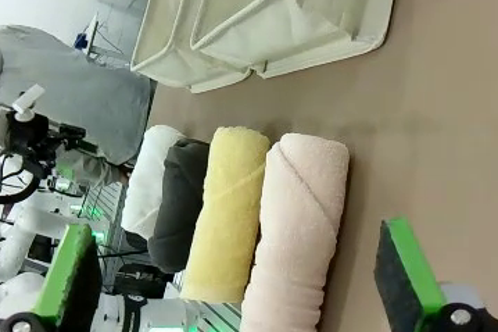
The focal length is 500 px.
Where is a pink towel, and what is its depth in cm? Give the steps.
Pixel: (307, 167)
Endpoints: (259, 242), (332, 254)
Size in the image = sqrt((332 - 259)**2 + (254 - 242)**2) = 74 px
Real size ~ 7.0 cm
Distance = focal length * real size / size in the image = 500 * 7.0 / 74 = 47.3 cm
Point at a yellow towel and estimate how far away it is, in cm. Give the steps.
Pixel: (221, 259)
Endpoints: (211, 302), (246, 129)
Size in the image = sqrt((246 - 211)**2 + (302 - 129)**2) = 177 px
Real size ~ 21.4 cm
Distance = focal length * real size / size in the image = 500 * 21.4 / 177 = 60.5 cm
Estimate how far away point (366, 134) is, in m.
0.483
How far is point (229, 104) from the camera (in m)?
0.815
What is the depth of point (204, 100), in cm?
93.3
